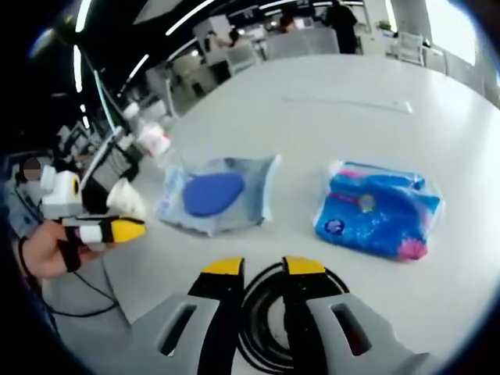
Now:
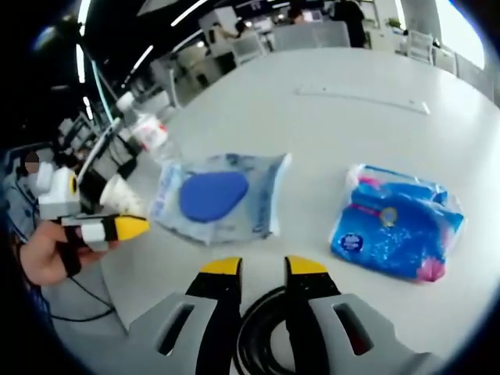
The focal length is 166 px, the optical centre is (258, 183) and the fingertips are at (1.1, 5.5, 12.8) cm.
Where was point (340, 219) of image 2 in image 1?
[323, 207]
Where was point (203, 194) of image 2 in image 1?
[205, 193]
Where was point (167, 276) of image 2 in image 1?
[172, 269]
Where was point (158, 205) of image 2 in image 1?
[163, 205]
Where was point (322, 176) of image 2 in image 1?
[307, 173]
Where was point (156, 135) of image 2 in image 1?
[160, 142]
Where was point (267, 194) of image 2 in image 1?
[260, 189]
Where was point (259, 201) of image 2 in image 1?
[254, 196]
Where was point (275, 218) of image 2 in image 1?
[268, 208]
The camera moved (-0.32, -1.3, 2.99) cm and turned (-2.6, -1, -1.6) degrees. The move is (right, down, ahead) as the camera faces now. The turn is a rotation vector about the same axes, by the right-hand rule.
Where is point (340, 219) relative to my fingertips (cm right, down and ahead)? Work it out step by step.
Same point in image 1: (323, 207)
Lens distortion: too large to triangulate
Depth ≈ 13.4 cm
Right of the camera ≈ 7.4 cm
Down from the camera ≈ 3.3 cm
From the fingertips = (right, down, depth) − fingertips = (7.4, 3.3, 13.4) − (1.1, 5.5, 12.8) = (6.3, -2.2, 0.6) cm
Would closing now pinch that exact spot? no
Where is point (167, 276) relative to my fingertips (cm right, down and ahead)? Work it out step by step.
Same point in image 1: (172, 269)
Lens distortion: too large to triangulate
Depth ≈ 16.3 cm
Right of the camera ≈ -11.6 cm
Down from the camera ≈ 12.0 cm
From the fingertips = (right, down, depth) − fingertips = (-11.6, 12.0, 16.3) − (1.1, 5.5, 12.8) = (-12.7, 6.5, 3.5) cm
Would closing now pinch that exact spot? no
